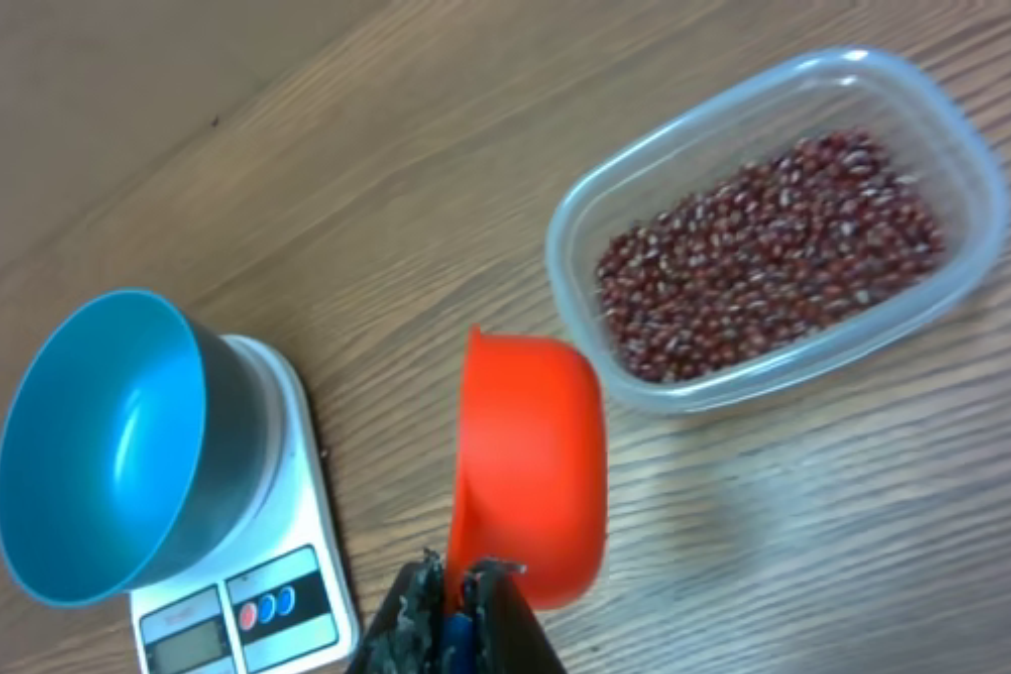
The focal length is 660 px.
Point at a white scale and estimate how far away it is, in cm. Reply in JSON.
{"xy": [245, 622], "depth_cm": 37.6}
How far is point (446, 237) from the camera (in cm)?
41.0
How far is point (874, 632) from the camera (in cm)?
26.2
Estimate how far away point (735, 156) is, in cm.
29.4
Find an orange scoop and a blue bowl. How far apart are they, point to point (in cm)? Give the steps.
Orange scoop: pixel (531, 430), depth ≈ 12.6 cm
Blue bowl: pixel (132, 440), depth ≈ 41.9 cm
Difference across the image ≈ 23.4 cm
Depth difference = 41.9 − 12.6 = 29.3 cm
Straight-line distance = √(difference across the image² + depth difference²) = √(23.4² + 29.3²) = 37.5 cm
